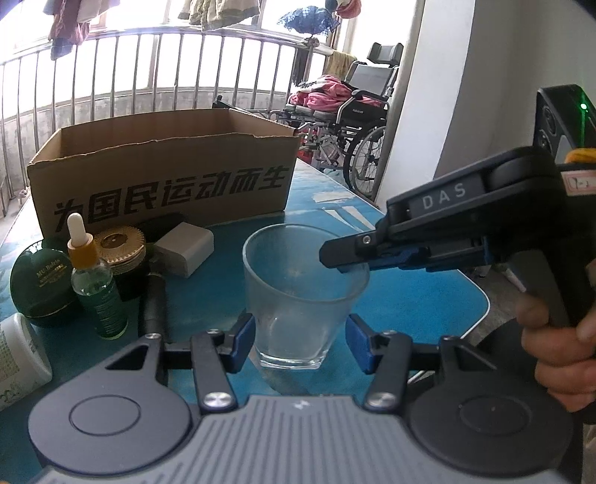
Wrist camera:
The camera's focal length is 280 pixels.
1. With the dropper bottle at [97, 293] as zero, what's the depth of the black tube at [152, 301], in cm?
4.1 centimeters.
2. How far is the open cardboard box at [160, 178] from where the picture was taken, in cm?
24.9 centimeters.
3. What's the z-distance of the blue table at [409, 305] from the camera, in cm?
27.0 centimeters.
4. I'd like the distance from the camera to the gold-lidded jar at [119, 249]. Use cm.
19.7 centimeters.
5. Would the white block at [184, 248] be more than 40 centimeters from the camera in this shot? Yes or no?
No.
6. Estimate how far the gold-lidded jar at [119, 249] lies from the white block at [184, 248] in the physical scene. Use cm.
6.3 centimeters.
7. Compared with point [116, 218], is point [455, 229] farther from the camera? Yes or no?
No.
8. depth of point [215, 182]
Use cm.
29.4 centimeters.
